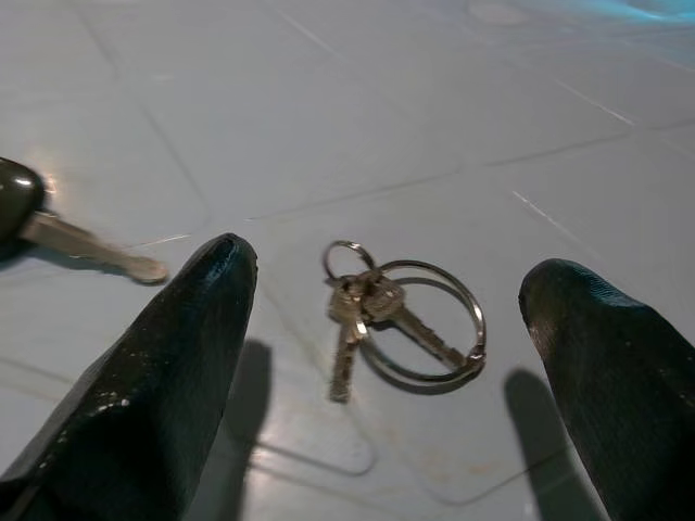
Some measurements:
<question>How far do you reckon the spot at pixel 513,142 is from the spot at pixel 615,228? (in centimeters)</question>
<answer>Roughly 6.3 centimeters.</answer>
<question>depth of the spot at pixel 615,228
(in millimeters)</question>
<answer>Roughly 179 millimeters.</answer>
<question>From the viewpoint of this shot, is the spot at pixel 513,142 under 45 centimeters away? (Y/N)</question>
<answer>Y.</answer>
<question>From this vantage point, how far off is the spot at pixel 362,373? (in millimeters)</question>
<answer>Roughly 121 millimeters.</answer>
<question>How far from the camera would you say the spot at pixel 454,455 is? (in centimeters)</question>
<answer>Roughly 10.8 centimeters.</answer>
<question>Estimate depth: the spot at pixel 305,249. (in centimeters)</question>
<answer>Roughly 14.9 centimeters.</answer>
